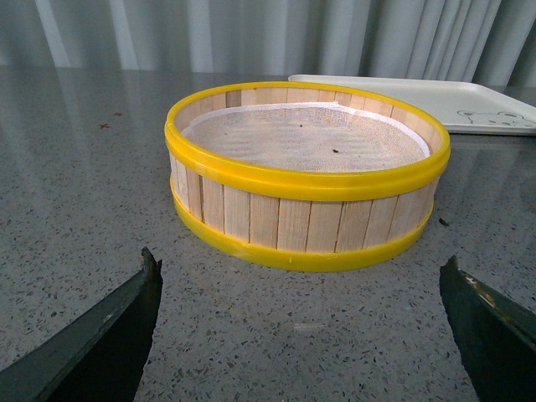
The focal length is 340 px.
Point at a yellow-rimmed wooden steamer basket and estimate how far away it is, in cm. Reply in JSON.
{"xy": [302, 219], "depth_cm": 19.0}
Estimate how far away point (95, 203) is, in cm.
26.3
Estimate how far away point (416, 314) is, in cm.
18.4
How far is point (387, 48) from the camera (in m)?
0.687
